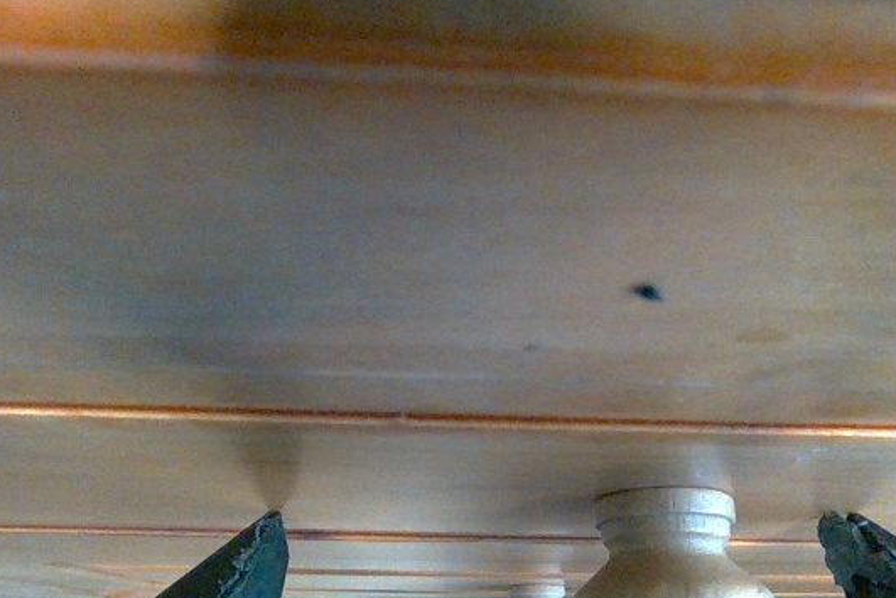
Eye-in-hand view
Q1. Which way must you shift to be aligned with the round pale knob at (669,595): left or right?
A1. right

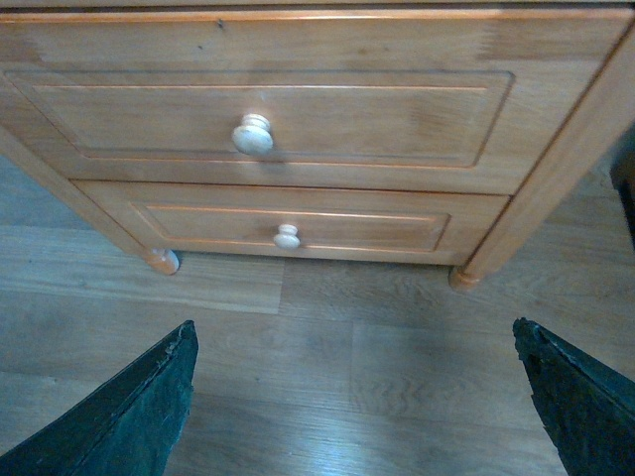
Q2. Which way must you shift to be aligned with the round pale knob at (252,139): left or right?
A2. left

